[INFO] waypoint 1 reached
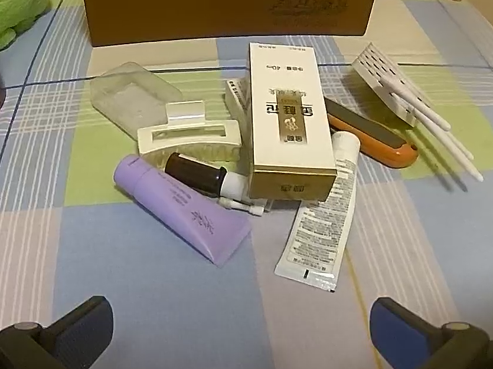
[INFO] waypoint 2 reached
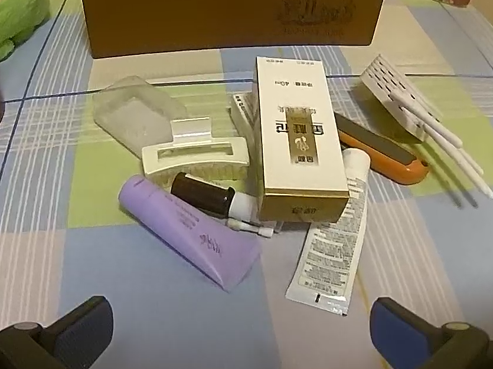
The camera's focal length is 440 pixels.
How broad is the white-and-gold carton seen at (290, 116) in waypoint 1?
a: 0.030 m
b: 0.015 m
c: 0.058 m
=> c
